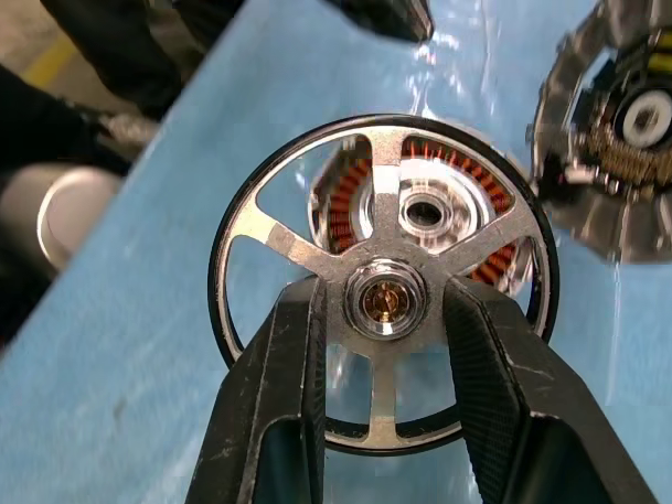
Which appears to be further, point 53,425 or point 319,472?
point 53,425

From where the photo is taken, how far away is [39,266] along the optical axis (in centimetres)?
30.8

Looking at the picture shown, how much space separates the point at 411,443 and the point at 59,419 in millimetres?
141

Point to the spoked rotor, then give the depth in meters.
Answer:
(373, 193), 0.096 meters

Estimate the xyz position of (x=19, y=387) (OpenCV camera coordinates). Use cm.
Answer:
(-12.5, 5.4, 17.0)

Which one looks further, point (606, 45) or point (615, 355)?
point (615, 355)

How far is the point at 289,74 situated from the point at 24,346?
193 mm

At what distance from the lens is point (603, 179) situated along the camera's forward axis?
0.143 meters

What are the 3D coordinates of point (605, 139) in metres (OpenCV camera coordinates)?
(0.091, -0.038, 0.144)

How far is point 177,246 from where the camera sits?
0.199 meters

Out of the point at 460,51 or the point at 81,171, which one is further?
the point at 81,171

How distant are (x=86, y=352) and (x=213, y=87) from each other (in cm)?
15.9

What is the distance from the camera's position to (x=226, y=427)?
0.060 m

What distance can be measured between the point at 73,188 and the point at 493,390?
0.349 meters

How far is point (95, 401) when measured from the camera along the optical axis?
167 millimetres

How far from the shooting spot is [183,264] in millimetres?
195

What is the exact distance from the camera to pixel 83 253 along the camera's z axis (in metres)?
0.199

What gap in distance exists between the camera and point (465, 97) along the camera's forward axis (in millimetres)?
245
